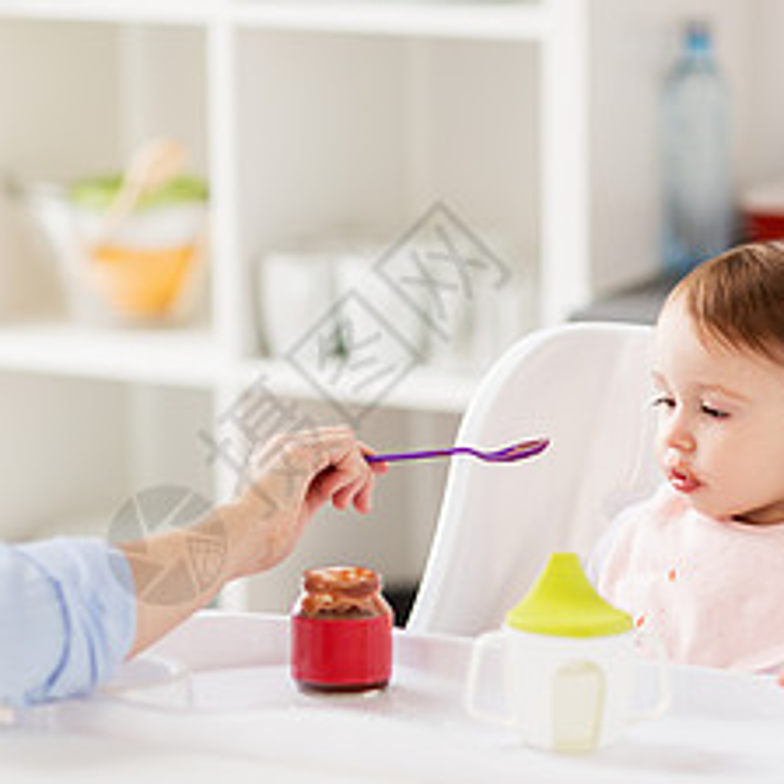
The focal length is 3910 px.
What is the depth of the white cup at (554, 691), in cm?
229.4
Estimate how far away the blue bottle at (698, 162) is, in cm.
365.4
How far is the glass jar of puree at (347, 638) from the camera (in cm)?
247.0
